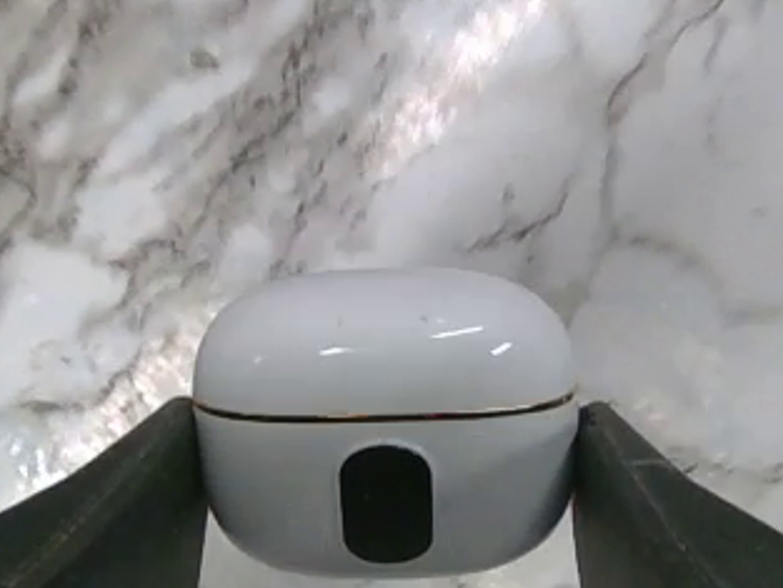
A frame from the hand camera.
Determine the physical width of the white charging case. Approximately 5.1 cm.
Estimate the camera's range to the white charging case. Approximately 12.6 cm.
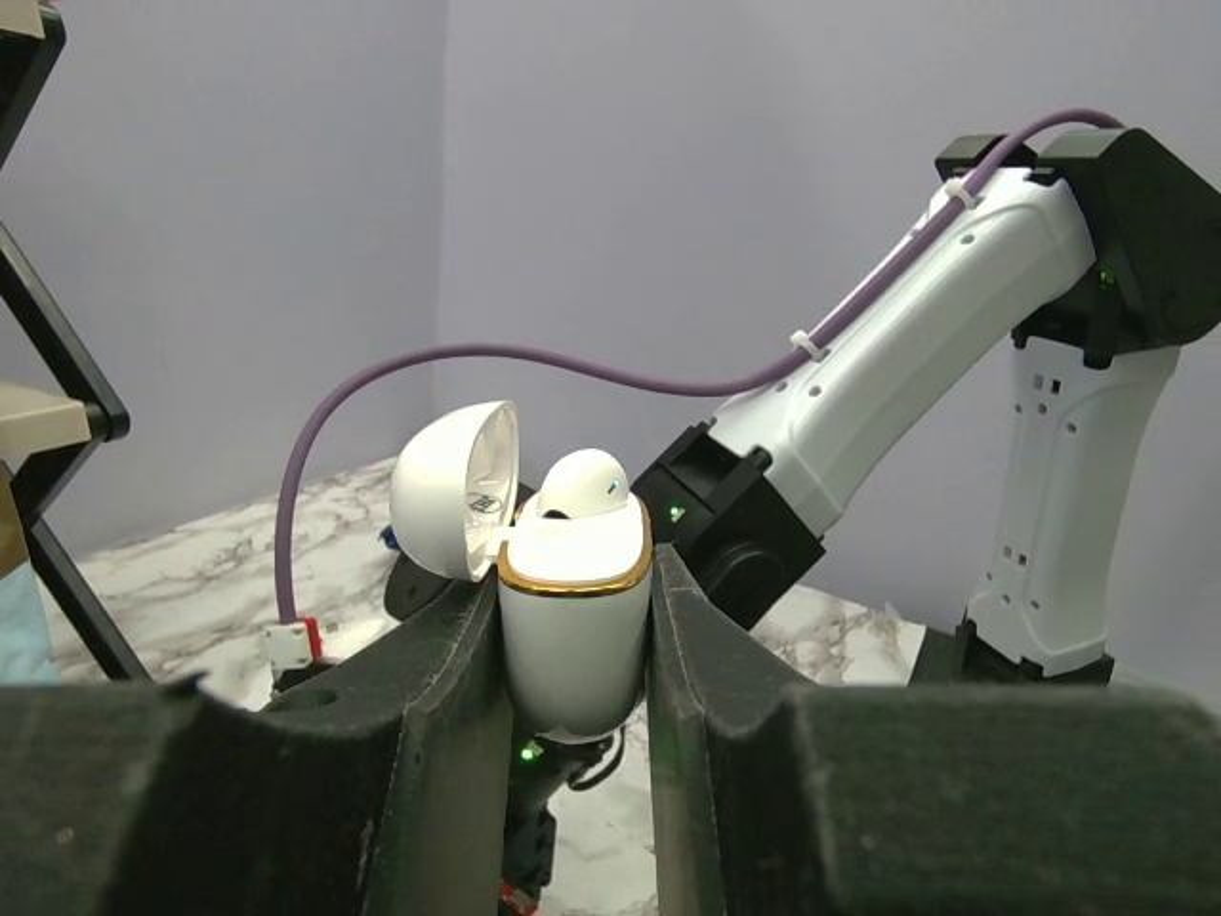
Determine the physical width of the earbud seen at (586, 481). Approximately 1.6 cm.
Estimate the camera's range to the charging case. Approximately 10.2 cm.
